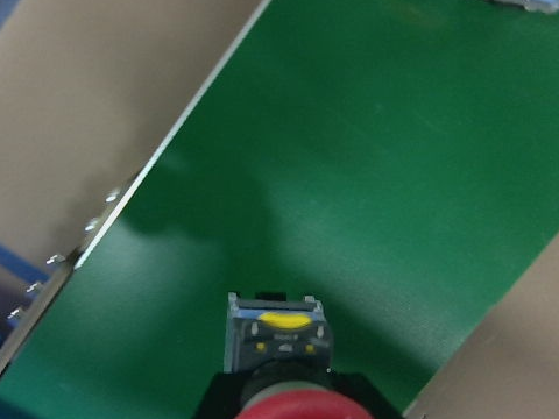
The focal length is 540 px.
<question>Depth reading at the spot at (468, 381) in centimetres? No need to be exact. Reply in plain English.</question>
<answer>Roughly 32cm from the viewpoint.</answer>
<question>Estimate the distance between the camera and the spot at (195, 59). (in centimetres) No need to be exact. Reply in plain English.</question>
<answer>Depth: 26cm.</answer>
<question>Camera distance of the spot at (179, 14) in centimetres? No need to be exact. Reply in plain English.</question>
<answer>Depth: 26cm.</answer>
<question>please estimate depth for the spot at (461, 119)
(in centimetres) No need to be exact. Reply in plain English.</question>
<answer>It's 21cm away.</answer>
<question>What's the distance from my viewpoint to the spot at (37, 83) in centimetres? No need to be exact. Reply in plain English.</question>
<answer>It's roughly 26cm from the lens.</answer>
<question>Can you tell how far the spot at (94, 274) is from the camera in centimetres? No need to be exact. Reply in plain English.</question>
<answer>Somewhere near 21cm.</answer>
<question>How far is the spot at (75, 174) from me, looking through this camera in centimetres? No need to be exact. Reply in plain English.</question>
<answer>The camera is 27cm from the spot at (75, 174).</answer>
